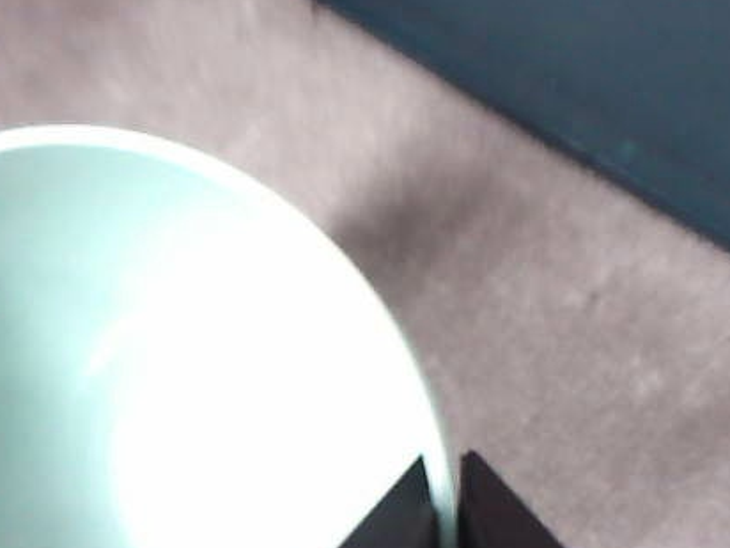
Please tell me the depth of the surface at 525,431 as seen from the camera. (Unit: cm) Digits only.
20.2
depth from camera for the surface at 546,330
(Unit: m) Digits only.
0.205
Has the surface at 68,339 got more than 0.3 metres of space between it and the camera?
nope
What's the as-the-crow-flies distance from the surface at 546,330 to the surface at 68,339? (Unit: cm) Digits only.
11.3
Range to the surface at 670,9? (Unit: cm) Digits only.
21.0
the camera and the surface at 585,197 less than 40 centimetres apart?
yep
